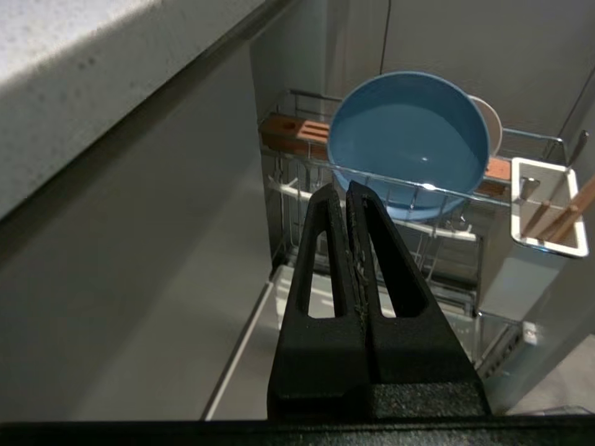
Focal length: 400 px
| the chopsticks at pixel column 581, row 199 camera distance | 16.9 inches |
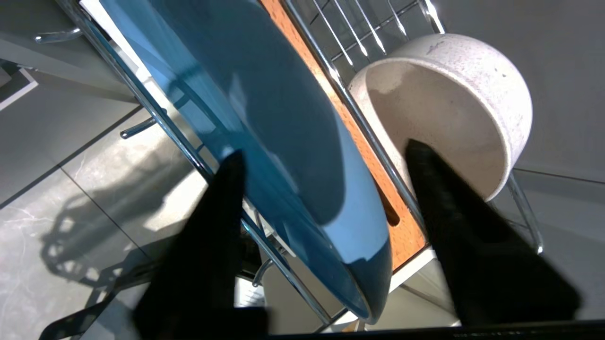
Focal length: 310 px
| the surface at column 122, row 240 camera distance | 27.8 inches |
